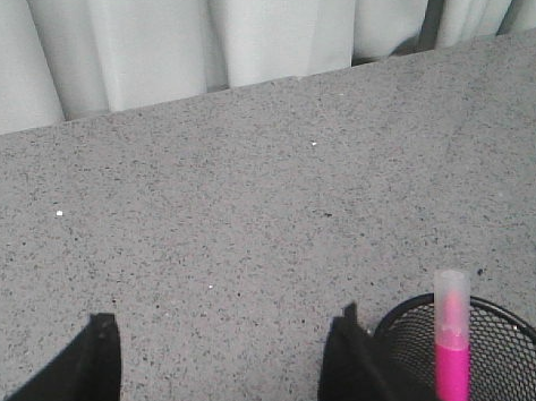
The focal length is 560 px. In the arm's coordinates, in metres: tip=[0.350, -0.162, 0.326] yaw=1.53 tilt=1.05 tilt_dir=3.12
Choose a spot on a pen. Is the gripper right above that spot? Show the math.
Pen: pixel (451, 344)
Spot straight below the gripper: below the picture
Error right in the picture ~ 0.088 m
Error up in the picture ~ 0.047 m
Picture right, in the arm's axes = (cos(yaw), sin(yaw)) = (cos(1.53), sin(1.53)) = (0.041, 0.999)
Picture up, in the arm's axes = (-sin(yaw), cos(yaw)) = (-0.999, 0.041)
Move = error right * picture right + error up * picture up = 0.088 * (0.041, 0.999) + 0.047 * (-0.999, 0.041) = (-0.043, 0.090) m
New position = tip + move = (0.350, -0.162) + (-0.043, 0.090) = (0.307, -0.072) m
Distance to move = sqrt((-0.043)**2 + 0.090**2) = 0.100 m
Lined up (within 0.02 m)? 0.100 >= 0.02, so no
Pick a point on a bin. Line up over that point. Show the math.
Bin: pixel (509, 383)
Spot straight below the gripper: below the picture
Error right in the picture ~ 0.136 m
Error up in the picture ~ 0.056 m
Picture right, in the arm's axes = (cos(yaw), sin(yaw)) = (cos(1.53), sin(1.53)) = (0.041, 0.999)
Picture up, in the arm's axes = (-sin(yaw), cos(yaw)) = (-0.999, 0.041)
Move = error right * picture right + error up * picture up = 0.136 * (0.041, 0.999) + 0.056 * (-0.999, 0.041) = (-0.050, 0.138) m
New position = tip + move = (0.350, -0.162) + (-0.050, 0.138) = (0.300, -0.024) m
Distance to move = sqrt((-0.050)**2 + 0.138**2) = 0.147 m
Lined up already (within 0.02 m)? 0.147 >= 0.02, so no
